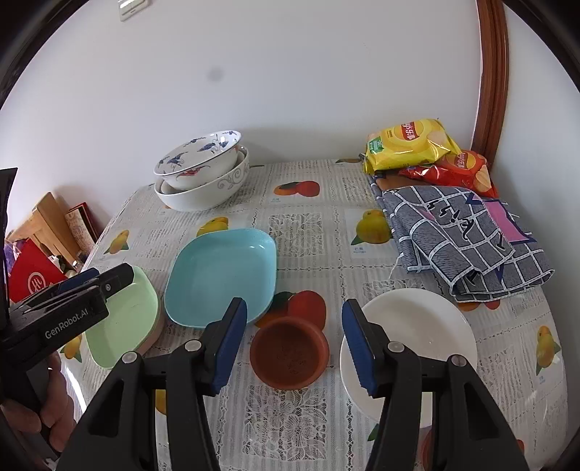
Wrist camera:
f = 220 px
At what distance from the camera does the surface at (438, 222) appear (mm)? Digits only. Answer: 261
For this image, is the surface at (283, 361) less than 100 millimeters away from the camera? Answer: no
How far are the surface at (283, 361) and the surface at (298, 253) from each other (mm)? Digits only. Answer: 145
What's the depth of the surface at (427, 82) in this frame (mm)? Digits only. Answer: 333
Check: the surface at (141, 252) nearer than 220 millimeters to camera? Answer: no
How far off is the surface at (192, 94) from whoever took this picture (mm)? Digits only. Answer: 371
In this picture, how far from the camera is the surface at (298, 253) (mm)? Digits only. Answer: 298
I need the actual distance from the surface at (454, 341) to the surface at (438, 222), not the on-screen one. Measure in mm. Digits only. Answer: 170
